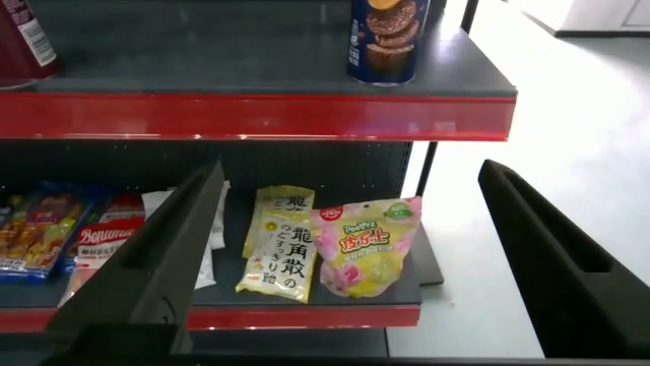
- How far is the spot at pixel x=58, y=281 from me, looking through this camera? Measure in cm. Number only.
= 61
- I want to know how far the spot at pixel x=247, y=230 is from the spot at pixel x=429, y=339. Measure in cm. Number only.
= 83
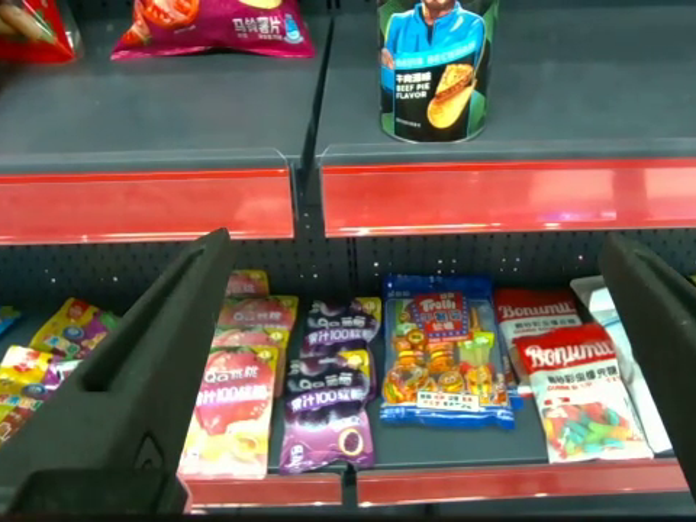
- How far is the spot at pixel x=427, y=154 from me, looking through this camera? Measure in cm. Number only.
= 26
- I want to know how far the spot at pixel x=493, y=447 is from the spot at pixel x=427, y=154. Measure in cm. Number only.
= 41
